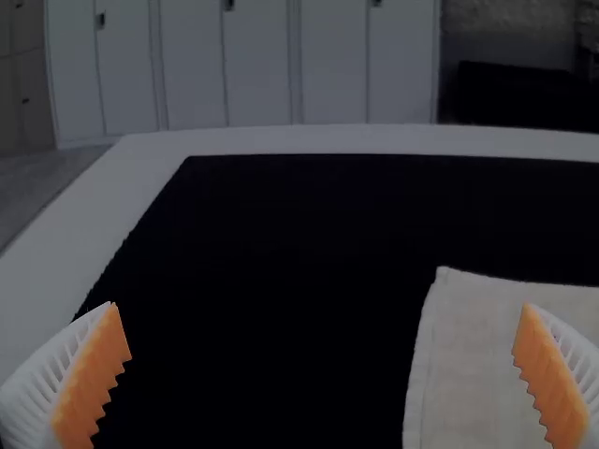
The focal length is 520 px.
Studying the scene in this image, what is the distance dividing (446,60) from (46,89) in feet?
10.623

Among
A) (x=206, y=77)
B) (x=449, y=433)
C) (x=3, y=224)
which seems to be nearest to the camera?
(x=449, y=433)

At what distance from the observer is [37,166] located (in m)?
3.277

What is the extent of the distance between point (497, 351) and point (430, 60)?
3235mm

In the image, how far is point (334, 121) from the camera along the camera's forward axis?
3548 mm

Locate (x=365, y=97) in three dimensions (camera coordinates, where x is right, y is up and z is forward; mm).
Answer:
(270, 942, 3466)

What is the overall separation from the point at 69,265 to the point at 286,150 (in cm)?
49.0

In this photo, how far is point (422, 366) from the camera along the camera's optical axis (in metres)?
0.401

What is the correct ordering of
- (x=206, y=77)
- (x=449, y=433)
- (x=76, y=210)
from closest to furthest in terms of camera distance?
(x=449, y=433) → (x=76, y=210) → (x=206, y=77)

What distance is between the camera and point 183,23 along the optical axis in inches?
125.91

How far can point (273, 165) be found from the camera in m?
0.831

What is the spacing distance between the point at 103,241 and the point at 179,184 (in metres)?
0.197

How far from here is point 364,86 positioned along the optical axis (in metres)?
3.425

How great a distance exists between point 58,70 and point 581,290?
12.874ft

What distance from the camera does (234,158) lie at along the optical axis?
0.863m

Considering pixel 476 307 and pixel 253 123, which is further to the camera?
pixel 253 123

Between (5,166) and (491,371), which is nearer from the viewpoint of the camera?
(491,371)

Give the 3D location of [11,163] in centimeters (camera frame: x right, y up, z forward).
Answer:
(-261.6, 58.7, 347.6)

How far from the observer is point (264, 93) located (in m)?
3.455

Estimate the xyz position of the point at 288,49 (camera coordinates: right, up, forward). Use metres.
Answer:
(-0.256, 1.252, 3.299)

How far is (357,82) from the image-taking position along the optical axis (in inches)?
134.34

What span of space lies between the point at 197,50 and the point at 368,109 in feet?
4.211

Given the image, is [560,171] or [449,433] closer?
[449,433]
